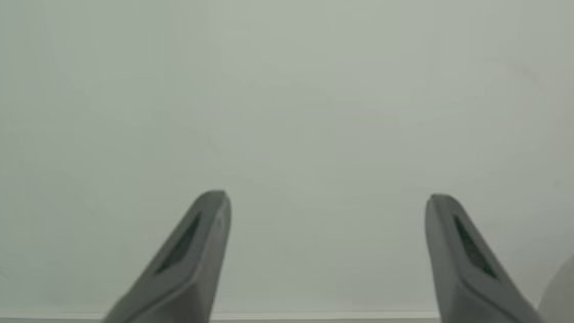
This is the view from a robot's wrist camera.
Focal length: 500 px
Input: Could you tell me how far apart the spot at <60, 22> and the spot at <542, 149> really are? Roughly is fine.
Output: around 67 cm
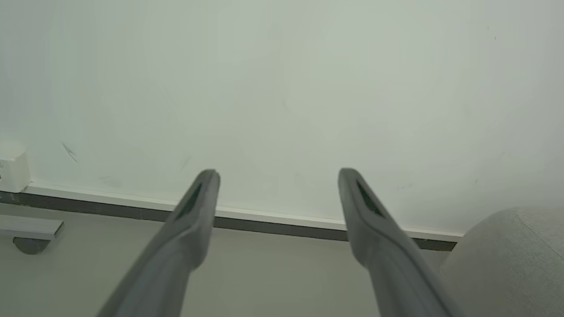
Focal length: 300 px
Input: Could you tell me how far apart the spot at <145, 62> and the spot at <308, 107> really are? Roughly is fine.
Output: around 35 cm
